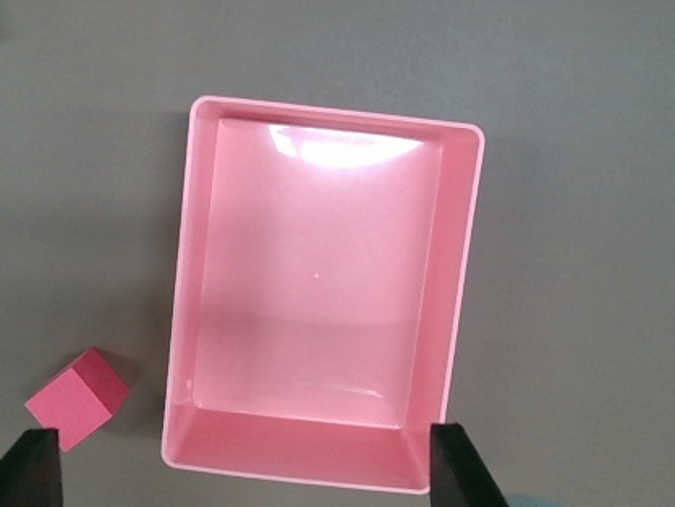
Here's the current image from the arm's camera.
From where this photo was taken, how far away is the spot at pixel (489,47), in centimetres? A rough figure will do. 59 cm.
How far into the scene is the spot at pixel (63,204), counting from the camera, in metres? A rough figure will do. 0.60 m.
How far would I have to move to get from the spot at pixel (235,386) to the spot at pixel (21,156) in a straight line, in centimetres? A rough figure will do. 31 cm.
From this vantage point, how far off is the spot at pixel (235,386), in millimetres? 642 mm.
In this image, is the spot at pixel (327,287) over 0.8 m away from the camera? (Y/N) N.
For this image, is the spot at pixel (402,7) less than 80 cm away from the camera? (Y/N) Y.
